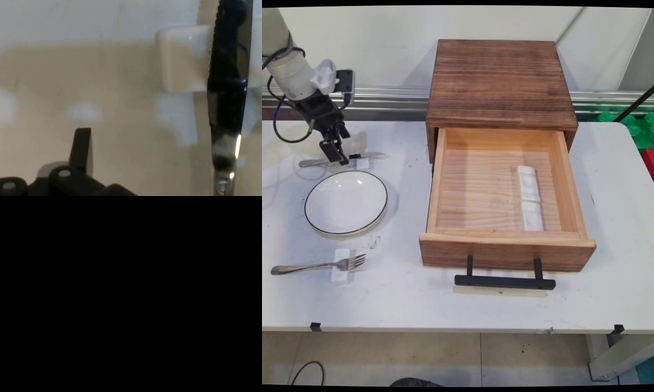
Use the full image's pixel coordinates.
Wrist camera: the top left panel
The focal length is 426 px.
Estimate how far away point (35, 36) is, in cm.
22.8
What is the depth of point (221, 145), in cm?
20.6
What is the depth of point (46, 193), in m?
0.127
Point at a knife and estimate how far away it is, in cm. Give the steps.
Pixel: (228, 78)
Endpoints: (211, 56), (249, 60)
Span in pixels = √((249 - 211)² + (60 - 56)²) = 38 px
Physical span ≈ 1.7 cm
Depth = focal length × physical span / span in pixels = 426 × 1.7 / 38 = 19.1 cm
